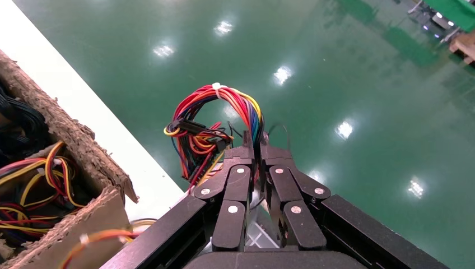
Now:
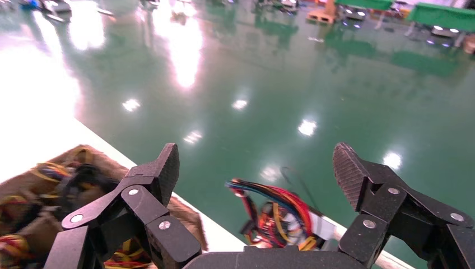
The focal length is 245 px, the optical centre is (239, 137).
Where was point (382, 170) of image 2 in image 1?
on the gripper
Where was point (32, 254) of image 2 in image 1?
out of view
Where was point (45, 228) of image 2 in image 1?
out of view
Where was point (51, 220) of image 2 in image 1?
out of view
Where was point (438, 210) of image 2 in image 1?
on the gripper
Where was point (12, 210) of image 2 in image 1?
out of view
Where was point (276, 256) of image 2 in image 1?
on the gripper
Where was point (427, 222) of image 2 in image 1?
on the gripper
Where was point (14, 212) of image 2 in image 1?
out of view
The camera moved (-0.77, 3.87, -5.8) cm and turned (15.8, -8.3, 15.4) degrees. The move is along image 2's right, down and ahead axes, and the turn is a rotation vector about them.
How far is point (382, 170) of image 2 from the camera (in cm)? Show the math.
In image 1: it moves with the camera, so can't triangulate
Depth: about 11.5 cm
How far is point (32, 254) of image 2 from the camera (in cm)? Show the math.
In image 1: out of view, so can't triangulate
Depth: about 30.0 cm
